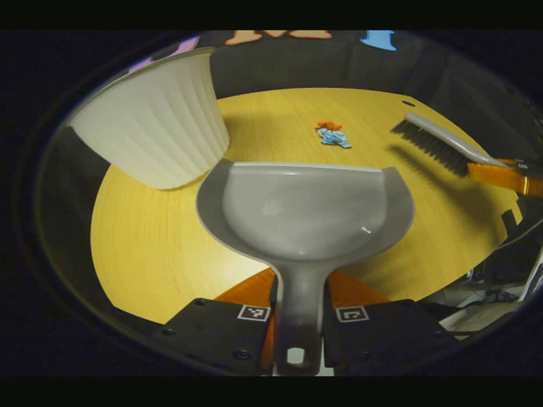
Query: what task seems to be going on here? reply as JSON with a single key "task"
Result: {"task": "sweeping small debris off the table into a dustpan"}
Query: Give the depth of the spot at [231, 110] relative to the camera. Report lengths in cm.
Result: Roughly 40.2 centimetres from the viewpoint.
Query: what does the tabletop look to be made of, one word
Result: Wood
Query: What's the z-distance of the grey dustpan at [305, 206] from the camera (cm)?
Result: Estimated at 17.9 centimetres.
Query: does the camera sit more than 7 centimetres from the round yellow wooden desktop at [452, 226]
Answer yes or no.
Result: Yes
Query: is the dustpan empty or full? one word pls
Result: Empty
